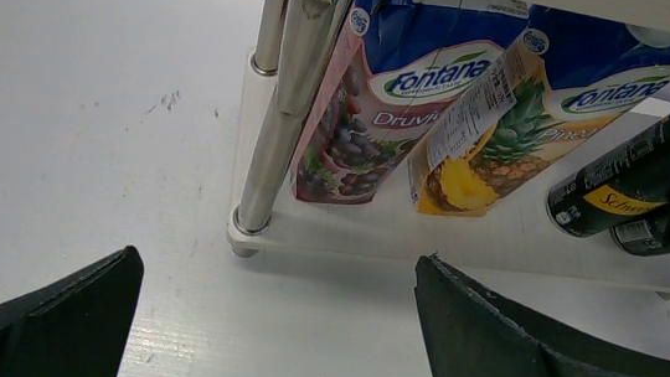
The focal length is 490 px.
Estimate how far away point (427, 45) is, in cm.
22.6
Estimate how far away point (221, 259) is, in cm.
44.6
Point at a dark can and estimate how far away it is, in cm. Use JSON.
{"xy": [633, 179], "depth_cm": 36.5}
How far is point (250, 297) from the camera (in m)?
0.438
